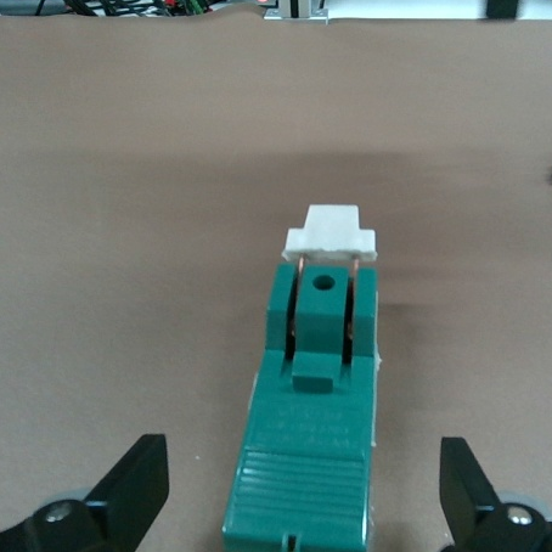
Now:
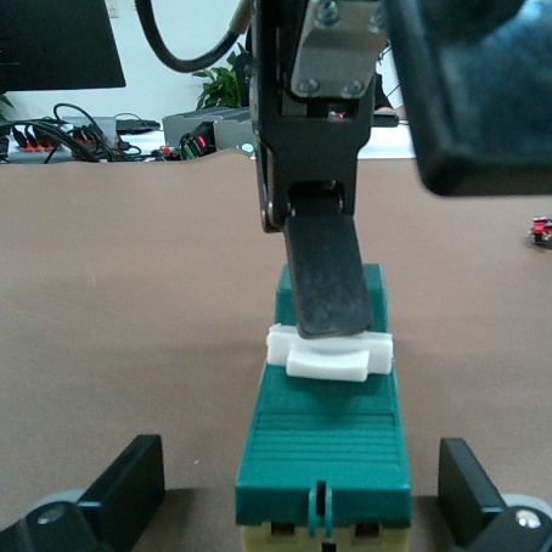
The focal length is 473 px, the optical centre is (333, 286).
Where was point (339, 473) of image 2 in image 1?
[309, 527]
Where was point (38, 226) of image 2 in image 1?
[39, 127]
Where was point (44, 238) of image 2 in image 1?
[46, 147]
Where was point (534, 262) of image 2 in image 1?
out of view
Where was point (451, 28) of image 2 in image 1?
moved
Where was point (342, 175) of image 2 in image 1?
moved
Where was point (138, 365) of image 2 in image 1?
[145, 335]
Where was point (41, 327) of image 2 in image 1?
[54, 279]
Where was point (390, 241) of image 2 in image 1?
[406, 166]
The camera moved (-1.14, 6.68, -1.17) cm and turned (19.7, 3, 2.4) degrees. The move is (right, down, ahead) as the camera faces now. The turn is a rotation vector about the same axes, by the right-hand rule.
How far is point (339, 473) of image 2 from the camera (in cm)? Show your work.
Same point in image 1: (309, 527)
Lens distortion: small
Without the rotation = (309, 527) rotated by (-19.7, -3, -2.4) degrees = (290, 792)
Parallax in y = 792 - 473 = 319 px
Pixels from centre = 792 - 286 = 506 px
Depth = (focal length * move down - pixels from centre * move ahead) / parallax = (473 * 6.68 - 506 * (-1.17)) / 319 = (3159.64 - (-592.02)) / 319 = 3751.66 / 319 = 11.8 cm
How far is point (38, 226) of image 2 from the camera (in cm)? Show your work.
Same point in image 1: (39, 127)
Lens distortion: small
Without the rotation = (39, 127) rotated by (-19.7, -3, -2.4) degrees = (16, 305)
Parallax in y = 305 - 226 = 79 px
Pixels from centre = 305 - 286 = 19 px
Depth = (focal length * move down - pixels from centre * move ahead) / parallax = (473 * 6.68 - 19 * (-1.17)) / 79 = (3159.64 - (-22.23)) / 79 = 3181.87 / 79 = 40.3 cm
